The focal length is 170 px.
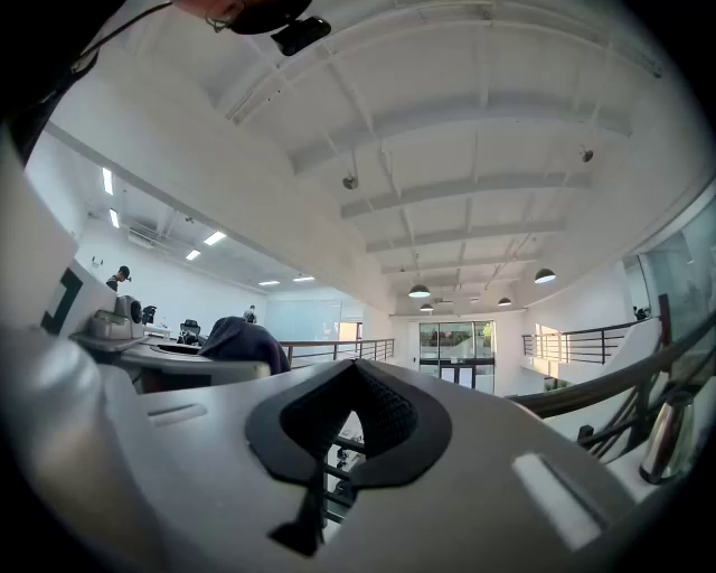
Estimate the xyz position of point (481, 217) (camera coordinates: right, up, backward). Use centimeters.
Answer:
(241.9, 129.9, -282.1)

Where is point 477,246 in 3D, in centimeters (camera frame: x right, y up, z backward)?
(290.1, 89.4, -365.9)

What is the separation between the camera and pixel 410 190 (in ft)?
8.308

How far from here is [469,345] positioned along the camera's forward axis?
571.5 cm

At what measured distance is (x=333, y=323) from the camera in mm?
5120

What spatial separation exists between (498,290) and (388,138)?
6603 mm

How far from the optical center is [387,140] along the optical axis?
1490 mm

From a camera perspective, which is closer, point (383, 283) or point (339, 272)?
point (339, 272)

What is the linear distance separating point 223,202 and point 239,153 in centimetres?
61.3

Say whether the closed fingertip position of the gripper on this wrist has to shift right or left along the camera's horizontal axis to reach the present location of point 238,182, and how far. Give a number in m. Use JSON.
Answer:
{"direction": "left", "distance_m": 1.241}

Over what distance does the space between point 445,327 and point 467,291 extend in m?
1.670

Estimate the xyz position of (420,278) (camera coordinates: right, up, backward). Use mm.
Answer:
(2026, 157, -5535)

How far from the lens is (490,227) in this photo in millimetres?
2992

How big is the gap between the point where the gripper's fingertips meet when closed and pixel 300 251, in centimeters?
235.1

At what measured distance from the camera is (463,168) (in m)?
1.942

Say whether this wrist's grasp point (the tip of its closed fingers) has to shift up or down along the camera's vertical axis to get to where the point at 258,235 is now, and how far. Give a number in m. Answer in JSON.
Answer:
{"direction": "up", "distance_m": 0.567}

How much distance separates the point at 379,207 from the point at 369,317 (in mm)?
3115

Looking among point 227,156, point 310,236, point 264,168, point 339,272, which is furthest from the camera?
point 339,272

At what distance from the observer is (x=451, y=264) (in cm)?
439.6

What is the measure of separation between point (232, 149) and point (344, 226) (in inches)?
90.60

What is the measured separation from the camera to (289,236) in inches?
81.39

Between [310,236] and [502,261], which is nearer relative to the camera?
[310,236]

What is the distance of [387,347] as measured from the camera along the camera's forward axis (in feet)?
19.802

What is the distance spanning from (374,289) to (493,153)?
13.121ft

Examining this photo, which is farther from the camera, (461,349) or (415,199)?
(461,349)

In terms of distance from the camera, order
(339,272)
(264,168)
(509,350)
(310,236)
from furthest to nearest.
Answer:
(509,350) > (339,272) > (310,236) > (264,168)

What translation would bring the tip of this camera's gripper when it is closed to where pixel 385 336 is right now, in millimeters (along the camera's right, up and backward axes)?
(943, -1955, -6000)
